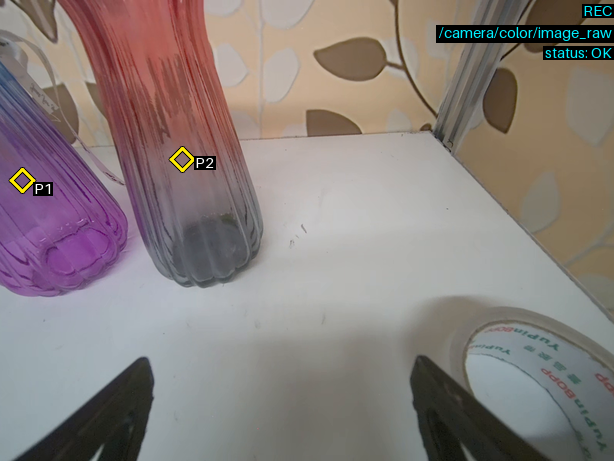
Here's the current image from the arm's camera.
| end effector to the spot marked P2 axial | 0.102 metres. |
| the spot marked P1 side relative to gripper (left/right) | Left. |
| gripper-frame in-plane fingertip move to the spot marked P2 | 0.060 metres to the left / 0.050 metres up. |
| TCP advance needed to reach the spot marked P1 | 0.105 metres. |
